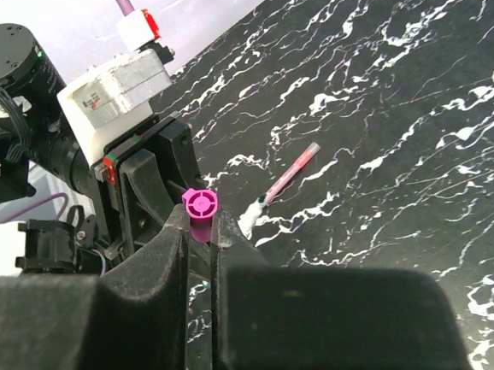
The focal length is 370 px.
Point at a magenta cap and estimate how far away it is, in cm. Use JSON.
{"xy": [199, 199], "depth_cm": 13.5}
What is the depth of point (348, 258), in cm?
43.8
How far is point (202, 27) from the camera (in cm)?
70.3
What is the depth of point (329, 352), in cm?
3.0
